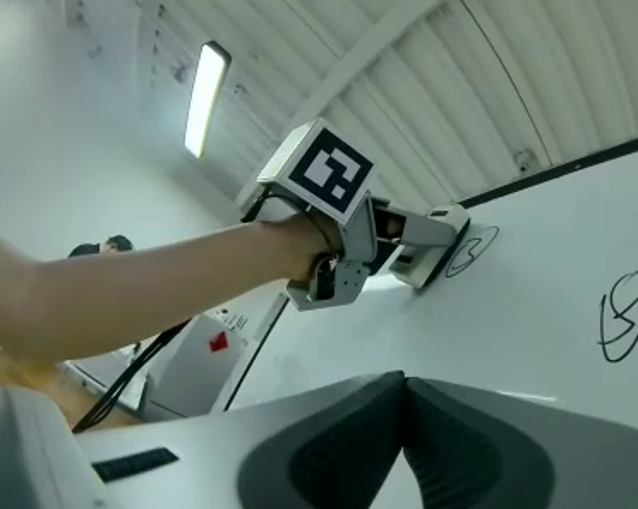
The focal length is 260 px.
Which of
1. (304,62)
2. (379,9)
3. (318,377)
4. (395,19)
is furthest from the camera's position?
(304,62)

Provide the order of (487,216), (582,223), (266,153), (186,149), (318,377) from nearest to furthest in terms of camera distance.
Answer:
(582,223) < (487,216) < (318,377) < (266,153) < (186,149)

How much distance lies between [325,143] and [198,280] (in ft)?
0.49

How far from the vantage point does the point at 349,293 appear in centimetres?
24.1

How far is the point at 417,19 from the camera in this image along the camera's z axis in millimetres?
828

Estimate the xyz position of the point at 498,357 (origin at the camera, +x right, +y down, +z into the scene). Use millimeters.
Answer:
(128, 81, 156)

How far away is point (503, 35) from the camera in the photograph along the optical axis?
72.5 centimetres

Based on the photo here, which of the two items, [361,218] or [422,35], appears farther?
[422,35]

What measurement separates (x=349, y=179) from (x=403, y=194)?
1.76 meters

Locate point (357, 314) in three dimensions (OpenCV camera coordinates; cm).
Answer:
(5.1, 8.4, 36.0)

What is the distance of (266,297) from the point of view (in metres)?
2.82

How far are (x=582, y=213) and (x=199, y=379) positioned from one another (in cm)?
244.6

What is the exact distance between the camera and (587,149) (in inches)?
31.74

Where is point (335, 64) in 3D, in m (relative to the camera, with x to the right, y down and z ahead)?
(0.028, -1.081, 1.311)

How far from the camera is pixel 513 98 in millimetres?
897

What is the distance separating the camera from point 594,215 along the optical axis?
13.8cm

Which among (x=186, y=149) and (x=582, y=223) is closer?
(x=582, y=223)

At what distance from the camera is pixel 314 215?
230 millimetres

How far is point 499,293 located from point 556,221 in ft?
0.30

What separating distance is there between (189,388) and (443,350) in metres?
2.31

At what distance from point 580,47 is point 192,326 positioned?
2925 mm

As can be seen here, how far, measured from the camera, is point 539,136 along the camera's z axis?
939 mm

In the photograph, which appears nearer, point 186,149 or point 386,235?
point 386,235
